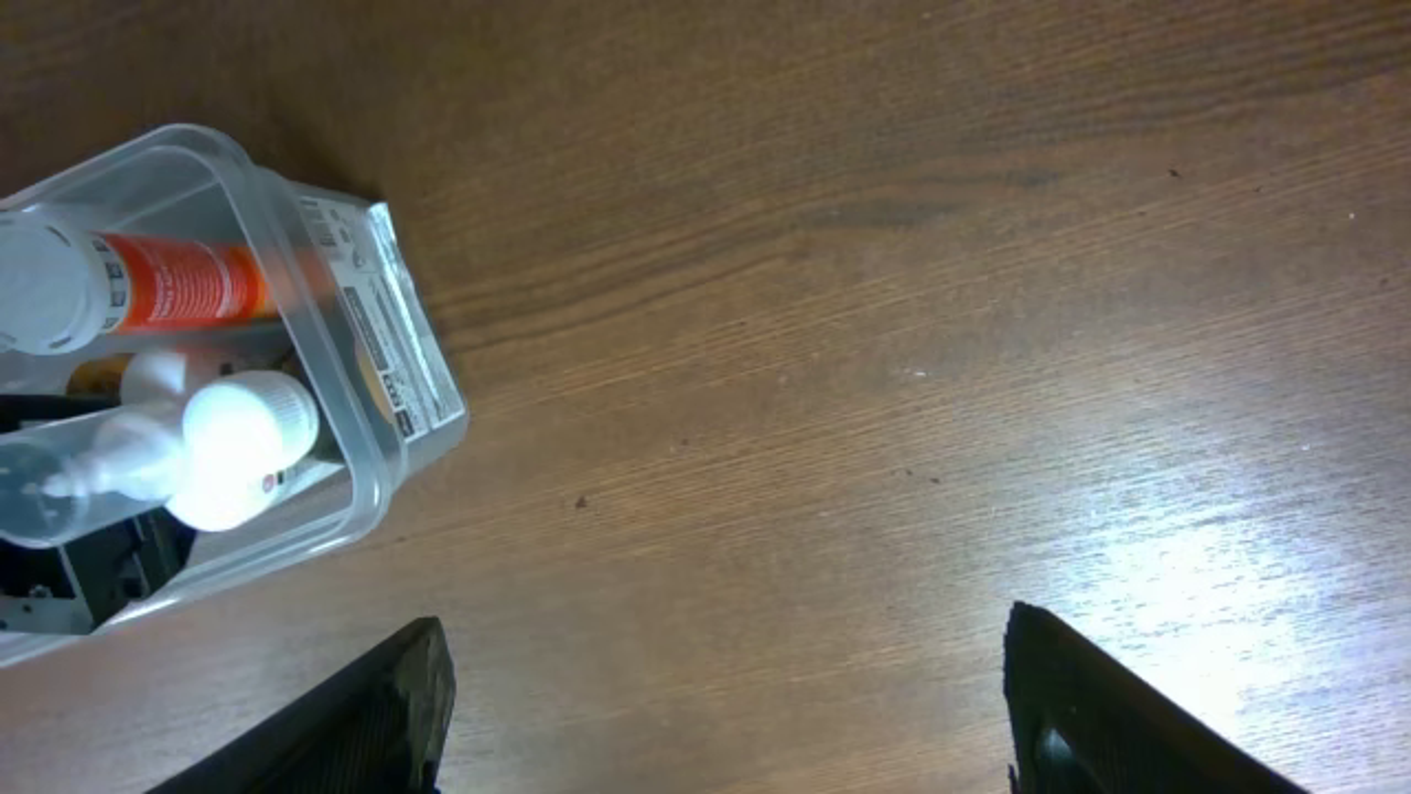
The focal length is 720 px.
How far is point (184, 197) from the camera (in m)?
0.224
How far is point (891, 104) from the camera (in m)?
0.276
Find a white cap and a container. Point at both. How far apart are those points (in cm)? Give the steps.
White cap: pixel (252, 415), depth: about 20.3 cm
Container: pixel (179, 188), depth: about 22.0 cm
Difference in the image plane: about 7.8 cm
Depth difference = 22.0 - 20.3 = 1.7 cm
Straight-line distance = sqrt(difference in the image plane^2 + depth difference^2) = sqrt(7.8^2 + 1.7^2) = 8.0 cm
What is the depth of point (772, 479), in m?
0.308
